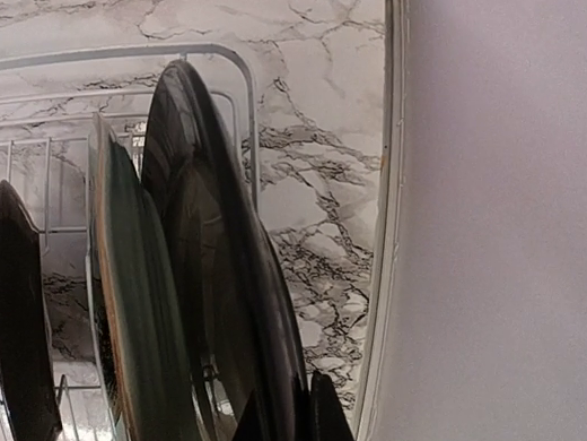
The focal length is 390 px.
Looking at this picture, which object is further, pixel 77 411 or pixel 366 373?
pixel 366 373

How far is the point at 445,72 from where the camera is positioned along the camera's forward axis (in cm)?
30.5

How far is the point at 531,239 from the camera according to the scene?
207 mm

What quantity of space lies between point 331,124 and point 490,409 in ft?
0.786

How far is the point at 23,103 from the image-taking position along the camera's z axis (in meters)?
0.235

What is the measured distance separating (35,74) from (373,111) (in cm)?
27.6

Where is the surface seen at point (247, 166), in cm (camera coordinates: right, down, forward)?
(-3.3, -3.9, 28.1)

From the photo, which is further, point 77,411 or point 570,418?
point 77,411

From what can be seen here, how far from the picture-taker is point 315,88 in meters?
0.299

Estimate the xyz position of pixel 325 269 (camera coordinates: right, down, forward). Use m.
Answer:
(0.025, 0.037, 0.295)

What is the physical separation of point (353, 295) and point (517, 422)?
0.515 ft

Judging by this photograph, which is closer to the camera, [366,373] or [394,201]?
[366,373]

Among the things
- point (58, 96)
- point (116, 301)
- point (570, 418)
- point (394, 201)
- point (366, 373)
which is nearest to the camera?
point (116, 301)

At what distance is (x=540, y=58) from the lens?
201 mm

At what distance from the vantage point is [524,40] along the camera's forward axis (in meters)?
0.213

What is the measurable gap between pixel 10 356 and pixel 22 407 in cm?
2.0

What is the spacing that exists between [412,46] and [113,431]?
0.429 m

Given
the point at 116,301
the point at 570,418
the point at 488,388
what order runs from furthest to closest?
the point at 488,388
the point at 570,418
the point at 116,301

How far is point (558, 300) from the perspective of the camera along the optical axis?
0.181 m

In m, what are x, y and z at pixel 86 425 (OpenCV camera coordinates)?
(-0.155, 0.158, 0.239)

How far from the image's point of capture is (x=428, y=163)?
1.062 ft

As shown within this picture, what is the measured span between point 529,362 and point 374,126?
0.705 feet

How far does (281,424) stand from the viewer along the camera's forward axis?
0.226 feet
